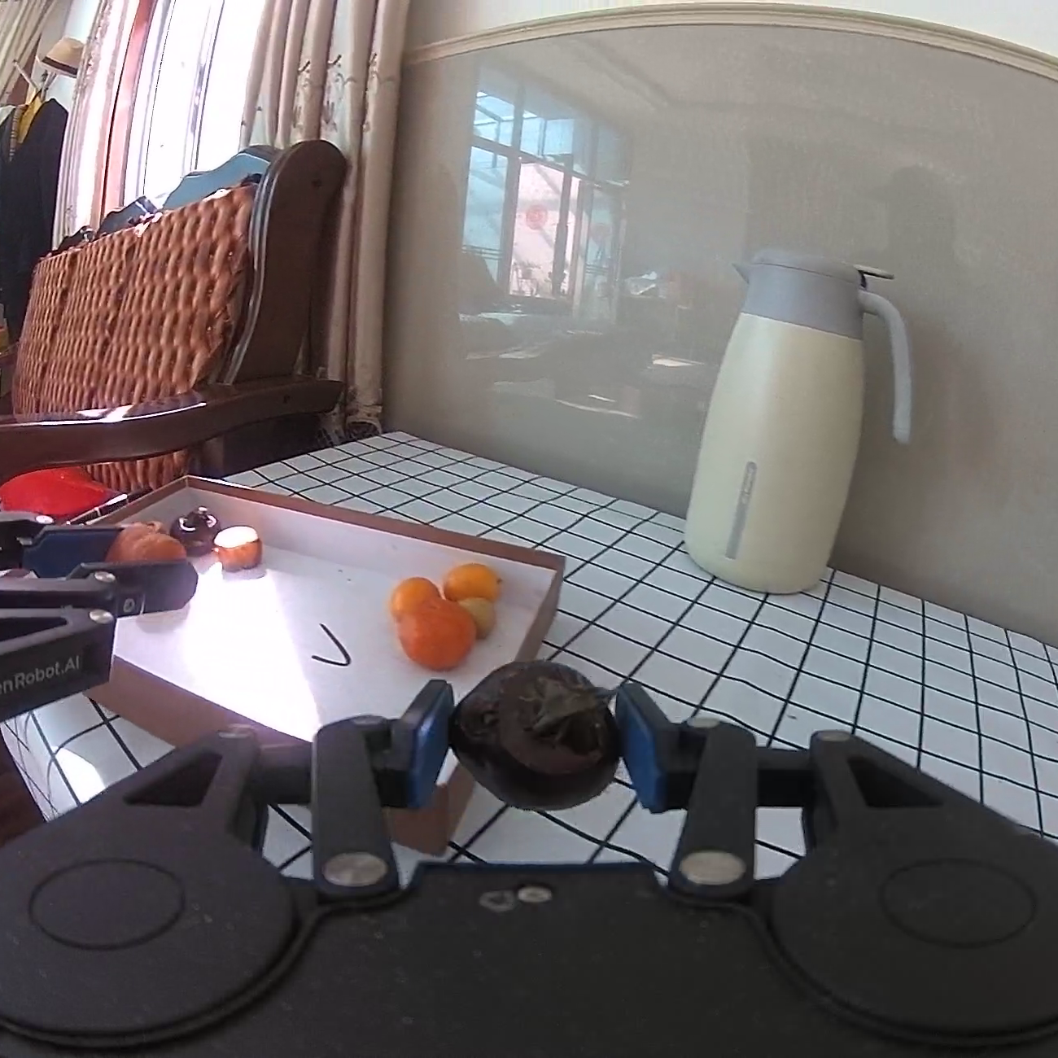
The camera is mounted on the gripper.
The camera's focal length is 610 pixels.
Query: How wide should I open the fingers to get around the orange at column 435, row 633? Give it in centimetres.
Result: 4.3 centimetres.
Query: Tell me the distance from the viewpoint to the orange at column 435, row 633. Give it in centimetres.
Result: 33.2 centimetres.
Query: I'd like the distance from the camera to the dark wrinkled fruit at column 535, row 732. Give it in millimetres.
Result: 126 millimetres.
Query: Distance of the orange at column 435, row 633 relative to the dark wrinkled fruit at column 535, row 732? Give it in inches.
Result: 8.4 inches.
